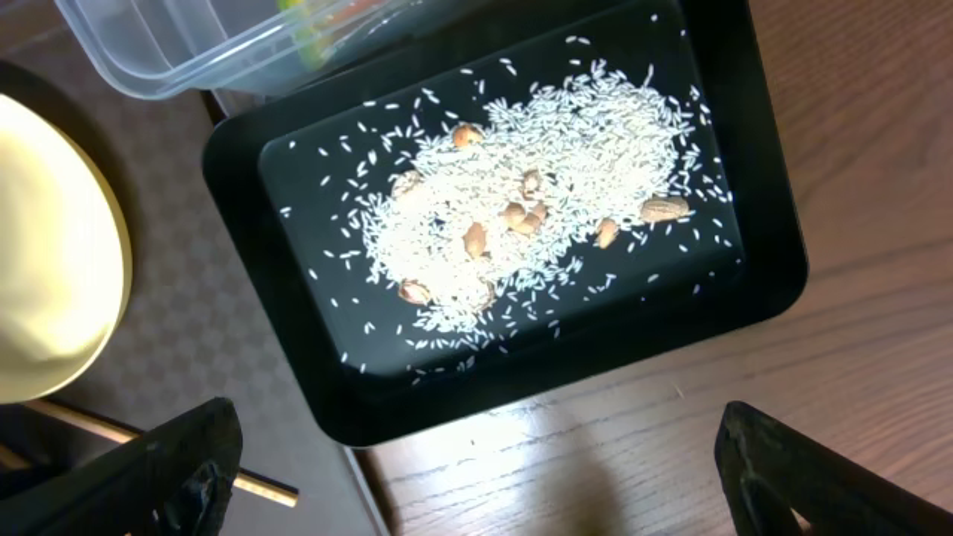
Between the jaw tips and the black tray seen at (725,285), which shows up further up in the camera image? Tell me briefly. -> In the camera image, the black tray seen at (725,285) appears further up.
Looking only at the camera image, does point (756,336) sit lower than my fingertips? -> No.
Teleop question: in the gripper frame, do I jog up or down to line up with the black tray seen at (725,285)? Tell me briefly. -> The gripper should go down.
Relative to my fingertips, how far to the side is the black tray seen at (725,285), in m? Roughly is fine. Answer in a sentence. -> Measured sideways from the fingers, the position of the black tray seen at (725,285) is 0.15 metres to the right.
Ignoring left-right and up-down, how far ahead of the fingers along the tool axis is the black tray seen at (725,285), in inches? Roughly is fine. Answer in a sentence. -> The remaining forward travel before the fingers are even with the black tray seen at (725,285) is 7 inches.
